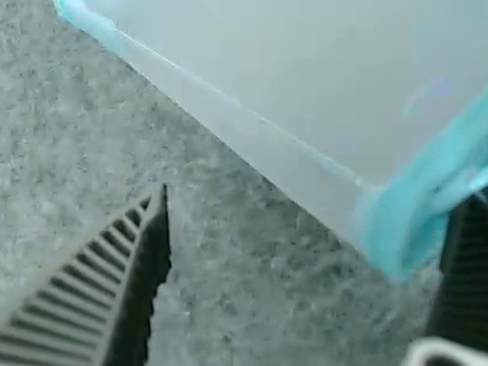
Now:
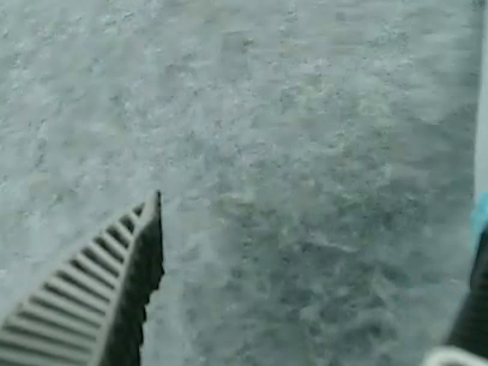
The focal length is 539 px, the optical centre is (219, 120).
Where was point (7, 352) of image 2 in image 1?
on the gripper
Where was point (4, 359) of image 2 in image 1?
on the gripper
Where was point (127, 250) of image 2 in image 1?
on the gripper
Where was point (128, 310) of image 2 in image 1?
on the gripper
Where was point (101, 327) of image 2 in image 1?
on the gripper
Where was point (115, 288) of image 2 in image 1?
on the gripper
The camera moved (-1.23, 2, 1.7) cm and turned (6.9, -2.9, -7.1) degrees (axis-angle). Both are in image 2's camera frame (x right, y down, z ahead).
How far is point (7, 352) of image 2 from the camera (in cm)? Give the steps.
Match in image 1: it moves with the camera, so can't triangulate
Depth ≈ 8.1 cm
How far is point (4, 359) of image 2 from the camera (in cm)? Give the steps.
Match in image 1: it moves with the camera, so can't triangulate
Depth ≈ 8.0 cm
